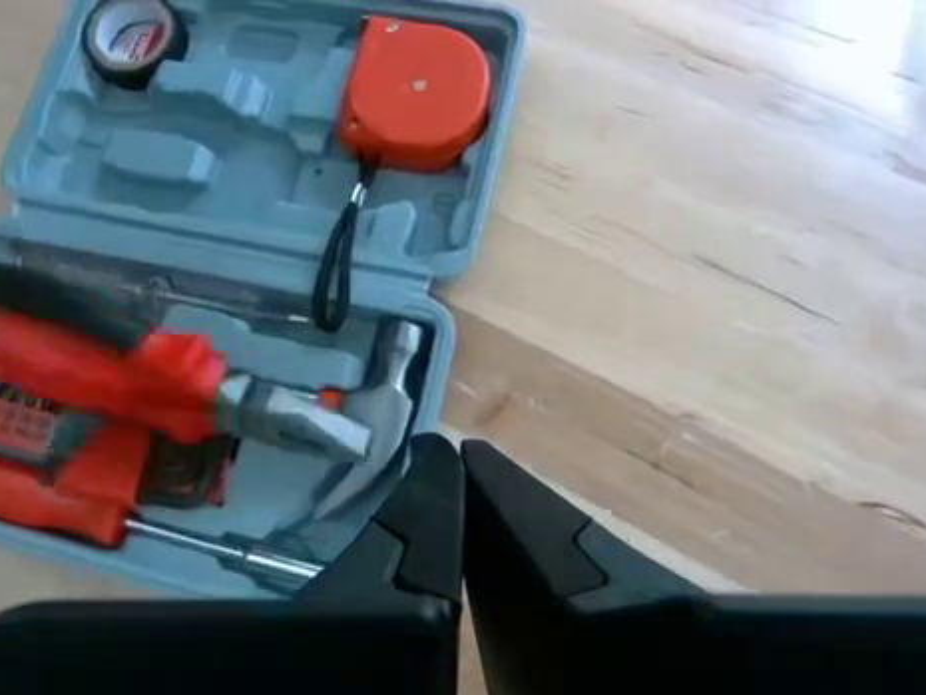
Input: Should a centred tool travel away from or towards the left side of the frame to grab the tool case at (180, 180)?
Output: towards
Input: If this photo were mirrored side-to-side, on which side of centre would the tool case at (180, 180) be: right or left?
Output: right
